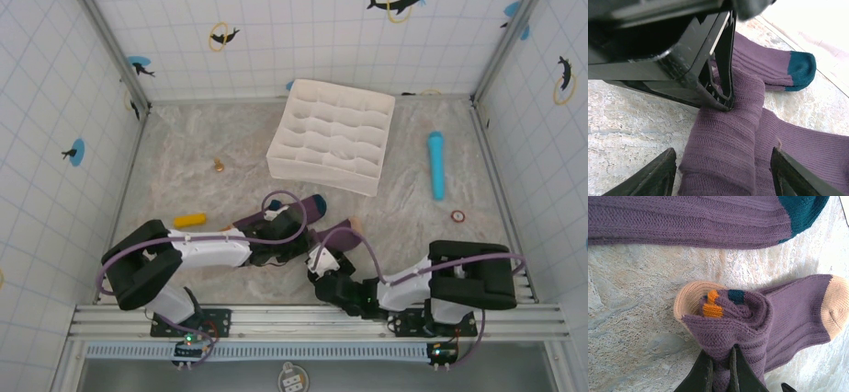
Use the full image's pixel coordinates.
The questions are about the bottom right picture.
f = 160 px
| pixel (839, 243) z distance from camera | 20.8 cm |
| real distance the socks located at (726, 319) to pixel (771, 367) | 11.2 cm |
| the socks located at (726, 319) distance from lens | 8.0 cm |
